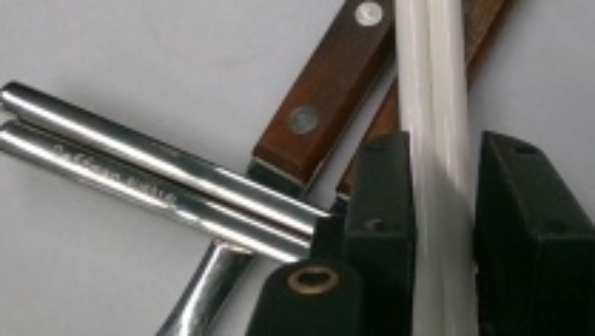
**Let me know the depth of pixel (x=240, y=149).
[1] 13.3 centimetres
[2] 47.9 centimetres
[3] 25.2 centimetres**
[1]

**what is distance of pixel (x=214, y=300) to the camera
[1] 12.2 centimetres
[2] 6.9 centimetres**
[1]

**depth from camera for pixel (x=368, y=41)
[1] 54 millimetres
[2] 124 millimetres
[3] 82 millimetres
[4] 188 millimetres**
[2]

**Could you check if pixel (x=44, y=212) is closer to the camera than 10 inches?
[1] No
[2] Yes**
[2]

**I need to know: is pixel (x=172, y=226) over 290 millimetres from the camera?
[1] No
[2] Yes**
[1]

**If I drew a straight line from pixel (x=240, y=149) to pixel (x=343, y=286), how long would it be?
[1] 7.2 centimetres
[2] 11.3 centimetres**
[1]

